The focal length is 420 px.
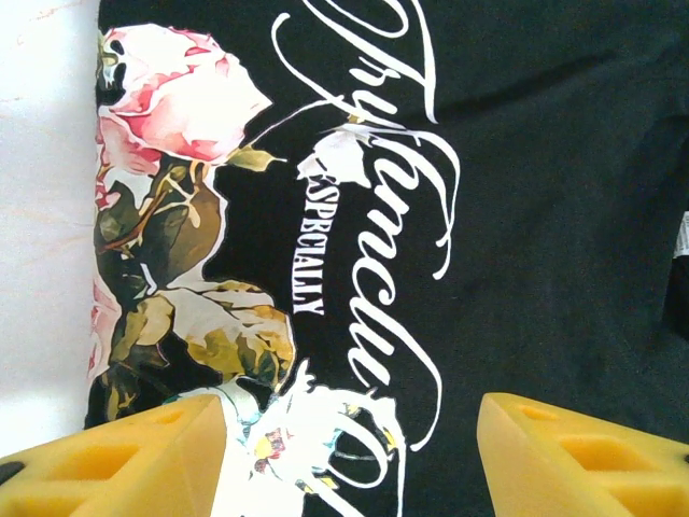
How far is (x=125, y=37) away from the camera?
13.3cm

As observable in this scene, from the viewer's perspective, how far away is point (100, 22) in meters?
0.13

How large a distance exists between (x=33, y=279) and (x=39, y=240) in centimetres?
1.2

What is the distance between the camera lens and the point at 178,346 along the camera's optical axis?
122 millimetres

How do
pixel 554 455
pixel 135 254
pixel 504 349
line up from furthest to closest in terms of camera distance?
pixel 504 349, pixel 135 254, pixel 554 455

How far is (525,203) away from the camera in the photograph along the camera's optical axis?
0.668 feet

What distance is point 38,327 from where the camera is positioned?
13.1 cm

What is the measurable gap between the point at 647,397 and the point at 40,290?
0.28m

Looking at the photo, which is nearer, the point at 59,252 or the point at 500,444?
the point at 500,444

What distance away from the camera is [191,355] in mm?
124

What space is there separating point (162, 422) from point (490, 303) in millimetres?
153

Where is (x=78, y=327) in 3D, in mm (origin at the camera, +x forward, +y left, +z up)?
(135, 86, -23)

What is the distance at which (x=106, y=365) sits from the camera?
11.4 cm

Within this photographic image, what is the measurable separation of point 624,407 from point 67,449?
24.5cm

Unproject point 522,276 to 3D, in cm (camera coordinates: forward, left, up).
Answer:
(20.1, -8.4, -0.9)

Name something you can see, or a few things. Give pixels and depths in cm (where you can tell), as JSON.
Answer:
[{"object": "script", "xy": [376, 194]}, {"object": "roses", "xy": [172, 140], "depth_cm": 12.7}]

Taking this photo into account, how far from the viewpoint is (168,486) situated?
0.07 meters

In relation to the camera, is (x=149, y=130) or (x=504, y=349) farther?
(x=504, y=349)
